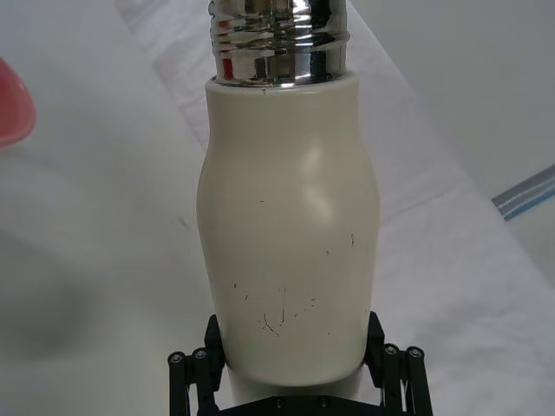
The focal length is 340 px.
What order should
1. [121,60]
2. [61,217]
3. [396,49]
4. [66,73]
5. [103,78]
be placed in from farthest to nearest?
[396,49], [121,60], [103,78], [66,73], [61,217]

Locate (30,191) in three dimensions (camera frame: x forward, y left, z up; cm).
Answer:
(22.6, 16.8, 1.5)

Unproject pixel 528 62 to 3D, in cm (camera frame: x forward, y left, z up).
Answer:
(58.3, -42.5, 26.0)

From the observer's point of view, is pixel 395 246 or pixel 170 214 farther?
pixel 395 246

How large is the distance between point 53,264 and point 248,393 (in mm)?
147

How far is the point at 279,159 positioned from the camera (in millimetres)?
103

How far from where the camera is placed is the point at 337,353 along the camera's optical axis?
0.457 feet

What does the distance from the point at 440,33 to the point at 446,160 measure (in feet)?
0.840

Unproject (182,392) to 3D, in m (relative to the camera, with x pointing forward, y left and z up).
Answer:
(0.134, 0.039, -0.071)

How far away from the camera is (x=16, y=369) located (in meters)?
0.162

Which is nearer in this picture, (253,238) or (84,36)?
(253,238)

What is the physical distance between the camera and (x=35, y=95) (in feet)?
0.928

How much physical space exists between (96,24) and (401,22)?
0.478 m

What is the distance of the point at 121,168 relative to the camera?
1.075 feet

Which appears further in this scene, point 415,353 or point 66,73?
point 66,73

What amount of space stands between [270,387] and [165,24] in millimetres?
628

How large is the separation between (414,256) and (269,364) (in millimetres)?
422

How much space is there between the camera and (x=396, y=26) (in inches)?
22.81

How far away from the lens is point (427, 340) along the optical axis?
1.698 ft

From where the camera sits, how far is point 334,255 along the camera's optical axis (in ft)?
0.379

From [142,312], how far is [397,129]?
0.420 m

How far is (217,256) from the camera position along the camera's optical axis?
4.83 inches

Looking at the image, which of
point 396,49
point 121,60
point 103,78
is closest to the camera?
point 103,78
